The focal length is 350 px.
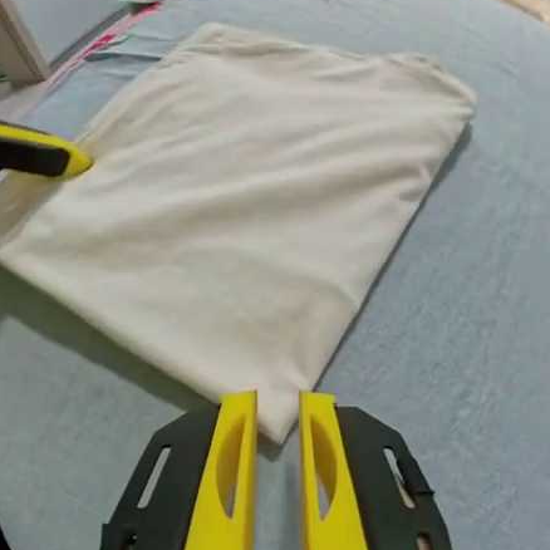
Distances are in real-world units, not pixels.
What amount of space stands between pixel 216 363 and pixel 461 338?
0.688 ft

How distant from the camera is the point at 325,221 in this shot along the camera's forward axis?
12.93 inches

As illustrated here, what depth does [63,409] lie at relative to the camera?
0.257m

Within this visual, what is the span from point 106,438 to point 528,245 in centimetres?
45.4

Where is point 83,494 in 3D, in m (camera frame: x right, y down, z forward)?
(-0.164, 0.165, 0.225)

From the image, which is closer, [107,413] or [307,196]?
[107,413]

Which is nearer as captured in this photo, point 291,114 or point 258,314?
point 258,314

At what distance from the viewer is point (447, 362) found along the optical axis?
270 mm

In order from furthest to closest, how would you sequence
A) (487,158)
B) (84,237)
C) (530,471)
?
(487,158)
(84,237)
(530,471)

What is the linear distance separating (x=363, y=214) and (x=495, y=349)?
172mm

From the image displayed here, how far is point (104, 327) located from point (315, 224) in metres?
0.200

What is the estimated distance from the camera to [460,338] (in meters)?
0.281

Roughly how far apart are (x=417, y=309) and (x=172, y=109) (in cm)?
34.3

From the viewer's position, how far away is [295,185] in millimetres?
348

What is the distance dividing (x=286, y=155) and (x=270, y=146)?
21 millimetres

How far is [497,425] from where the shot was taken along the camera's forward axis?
244 mm

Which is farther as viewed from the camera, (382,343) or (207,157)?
(207,157)

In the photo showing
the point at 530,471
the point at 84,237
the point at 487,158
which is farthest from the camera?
the point at 487,158

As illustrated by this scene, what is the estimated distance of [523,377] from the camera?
265mm

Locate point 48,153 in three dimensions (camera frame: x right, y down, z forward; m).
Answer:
(-0.208, -0.133, 0.303)

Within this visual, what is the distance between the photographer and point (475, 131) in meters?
0.415

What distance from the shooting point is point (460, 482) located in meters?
0.222

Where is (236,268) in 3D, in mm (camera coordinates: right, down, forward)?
(-32, -7, 301)
